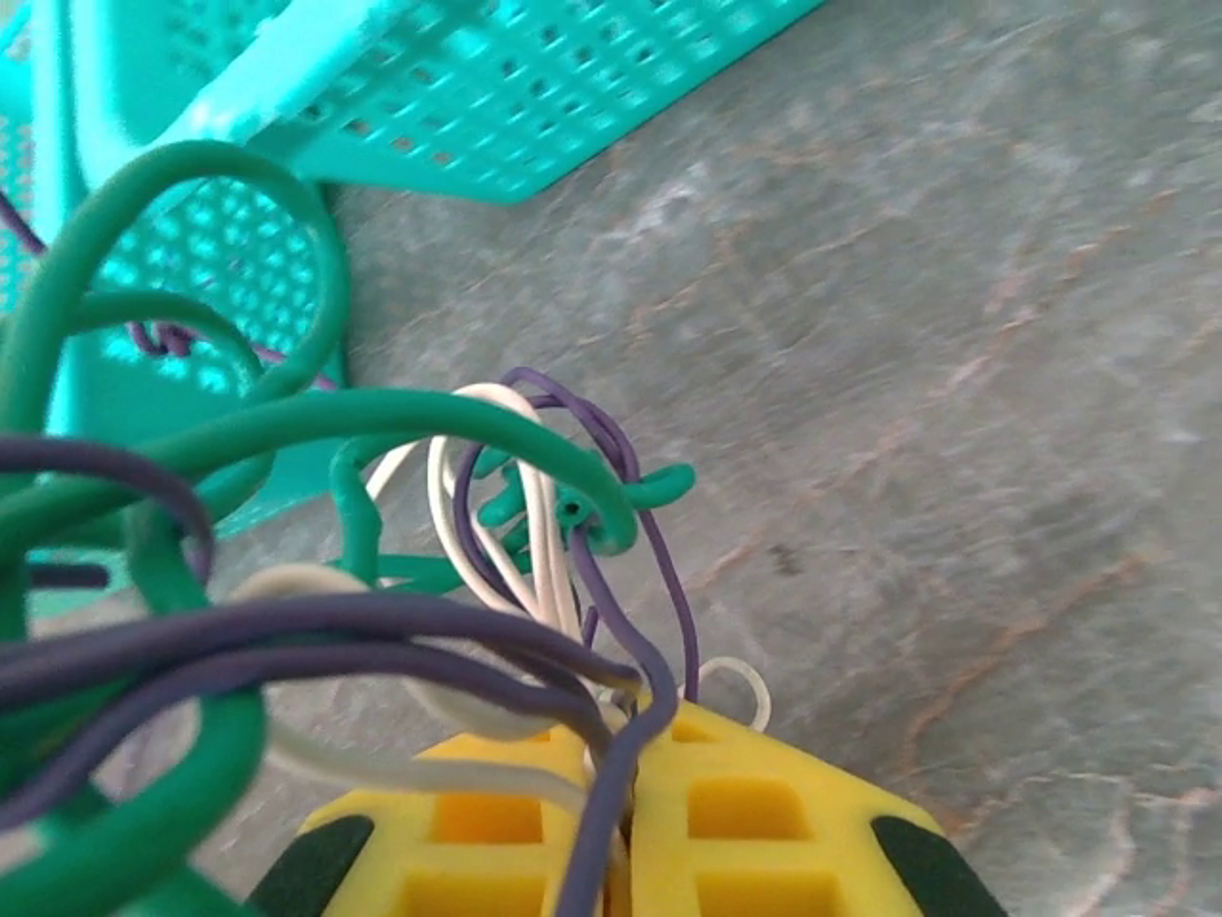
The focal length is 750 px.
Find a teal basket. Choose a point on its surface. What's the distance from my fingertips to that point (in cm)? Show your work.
Where the fingertips would meet: at (621, 733), depth ≈ 9.3 cm
Teal basket: at (482, 100), depth ≈ 16.5 cm
Ahead = object depth - fingertip depth = 16.5 - 9.3 = 7.2 cm
Right of the fingertips ≈ -3.1 cm
Down from the fingertips ≈ -11.3 cm
Total distance = √(ahead² + right² + down²) = √(7.2² + (-3.1)² + (-11.3)²) = 13.8 cm
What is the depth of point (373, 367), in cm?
25.9
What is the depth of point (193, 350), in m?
0.20
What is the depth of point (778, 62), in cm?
19.2
